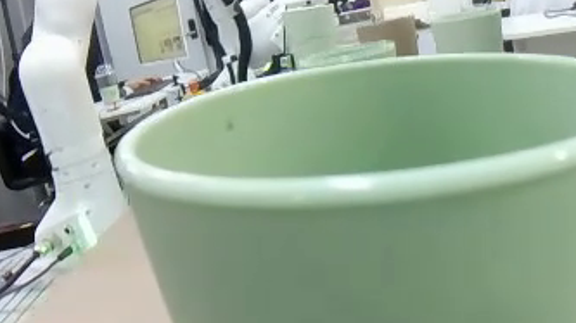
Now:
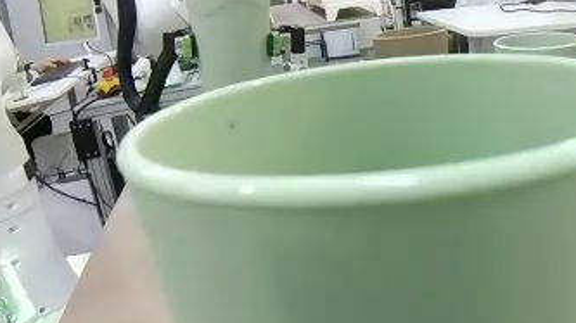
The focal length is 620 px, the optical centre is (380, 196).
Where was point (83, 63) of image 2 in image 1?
[173, 79]
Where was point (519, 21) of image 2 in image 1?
[556, 25]
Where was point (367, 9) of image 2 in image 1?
[423, 21]
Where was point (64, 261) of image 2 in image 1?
hidden
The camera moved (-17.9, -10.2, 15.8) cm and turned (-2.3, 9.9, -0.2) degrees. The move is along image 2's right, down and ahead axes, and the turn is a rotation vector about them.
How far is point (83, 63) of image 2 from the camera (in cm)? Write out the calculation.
In image 1: (173, 79)
Lens distortion: too large to triangulate
Estimated depth ≈ 284.4 cm
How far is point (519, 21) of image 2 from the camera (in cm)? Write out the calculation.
In image 1: (556, 25)
Lens distortion: too large to triangulate
Estimated depth ≈ 175.2 cm
